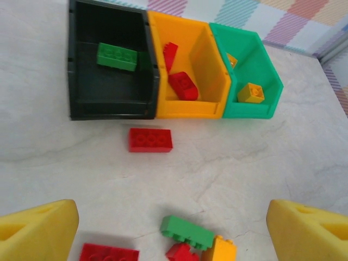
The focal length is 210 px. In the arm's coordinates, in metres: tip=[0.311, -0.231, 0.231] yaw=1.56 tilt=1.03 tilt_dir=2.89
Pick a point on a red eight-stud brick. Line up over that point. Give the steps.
Red eight-stud brick: pixel (150, 139)
Where the gripper would land: (110, 239)
Error right in the image ≈ 0.039 m
Error up in the image ≈ 0.131 m
Image right, in the arm's axes = (cos(yaw), sin(yaw)) = (cos(1.56), sin(1.56)) = (0.011, 1.000)
Image up, in the arm's axes = (-sin(yaw), cos(yaw)) = (-1.000, 0.011)
Move = error right × image right + error up × image up = 0.039 × (0.011, 1.000) + 0.131 × (-1.000, 0.011) = (-0.131, 0.040) m
Goal = tip + move = (0.311, -0.231) + (-0.131, 0.040) = (0.180, -0.191) m
Distance to move = √((-0.131)² + 0.040²) = 0.137 m
Lined up before moving (within 0.02 m)? 0.137 ≥ 0.02, so no
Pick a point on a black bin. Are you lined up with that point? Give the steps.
Black bin: pixel (109, 106)
Where the gripper would land: (110, 239)
Error right in the image ≈ -0.028 m
Error up in the image ≈ 0.162 m
Image right, in the arm's axes = (cos(yaw), sin(yaw)) = (cos(1.56), sin(1.56)) = (0.011, 1.000)
Image up, in the arm's axes = (-sin(yaw), cos(yaw)) = (-1.000, 0.011)
Move = error right × image right + error up × image up = -0.028 × (0.011, 1.000) + 0.162 × (-1.000, 0.011) = (-0.162, -0.026) m
Goal = tip + move = (0.311, -0.231) + (-0.162, -0.026) = (0.149, -0.257) m
Distance to move = √((-0.162)² + (-0.026)²) = 0.164 m
Lined up (within 0.02 m)? 0.164 ≥ 0.02, so no
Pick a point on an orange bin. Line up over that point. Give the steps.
Orange bin: pixel (187, 111)
Where the gripper would land: (110, 239)
Error right in the image ≈ 0.092 m
Error up in the image ≈ 0.183 m
Image right, in the arm's axes = (cos(yaw), sin(yaw)) = (cos(1.56), sin(1.56)) = (0.011, 1.000)
Image up, in the arm's axes = (-sin(yaw), cos(yaw)) = (-1.000, 0.011)
Move = error right × image right + error up × image up = 0.092 × (0.011, 1.000) + 0.183 × (-1.000, 0.011) = (-0.182, 0.094) m
Goal = tip + move = (0.311, -0.231) + (-0.182, 0.094) = (0.129, -0.137) m
Distance to move = √((-0.182)² + 0.094²) = 0.205 m
Lined up before moving (within 0.02 m)? 0.205 ≥ 0.02, so no
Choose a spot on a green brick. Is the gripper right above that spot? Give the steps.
Green brick: pixel (117, 56)
Where the gripper would land: (110, 239)
Error right in the image ≈ -0.029 m (measured parallel to the ground, though from here the point appears right of the landing spot)
Error up in the image ≈ 0.280 m
Image right, in the arm's axes = (cos(yaw), sin(yaw)) = (cos(1.56), sin(1.56)) = (0.011, 1.000)
Image up, in the arm's axes = (-sin(yaw), cos(yaw)) = (-1.000, 0.011)
Move = error right × image right + error up × image up = -0.029 × (0.011, 1.000) + 0.280 × (-1.000, 0.011) = (-0.280, -0.026) m
Goal = tip + move = (0.311, -0.231) + (-0.280, -0.026) = (0.031, -0.257) m
Distance to move = √((-0.280)² + (-0.026)²) = 0.281 m
Lined up (within 0.02 m)? 0.281 ≥ 0.02, so no
